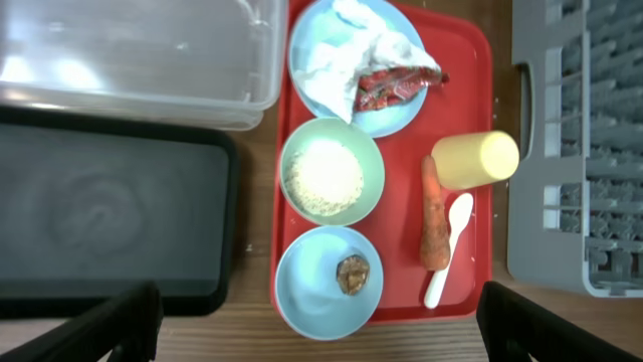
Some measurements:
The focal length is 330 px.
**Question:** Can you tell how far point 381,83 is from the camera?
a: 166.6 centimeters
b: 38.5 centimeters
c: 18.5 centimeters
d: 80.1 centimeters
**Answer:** b

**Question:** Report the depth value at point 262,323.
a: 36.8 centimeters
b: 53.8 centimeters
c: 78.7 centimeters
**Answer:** a

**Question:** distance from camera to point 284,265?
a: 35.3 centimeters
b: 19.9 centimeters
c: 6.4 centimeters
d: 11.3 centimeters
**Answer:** a

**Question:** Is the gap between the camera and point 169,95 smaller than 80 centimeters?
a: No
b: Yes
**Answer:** b

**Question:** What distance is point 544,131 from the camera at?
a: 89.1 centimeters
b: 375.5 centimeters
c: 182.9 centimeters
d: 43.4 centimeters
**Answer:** d

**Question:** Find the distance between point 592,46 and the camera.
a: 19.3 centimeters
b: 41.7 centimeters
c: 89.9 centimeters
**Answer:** b

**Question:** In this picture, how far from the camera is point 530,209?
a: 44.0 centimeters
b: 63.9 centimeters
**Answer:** a

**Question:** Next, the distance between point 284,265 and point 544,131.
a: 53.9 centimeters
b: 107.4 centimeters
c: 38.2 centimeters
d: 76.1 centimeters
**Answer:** c

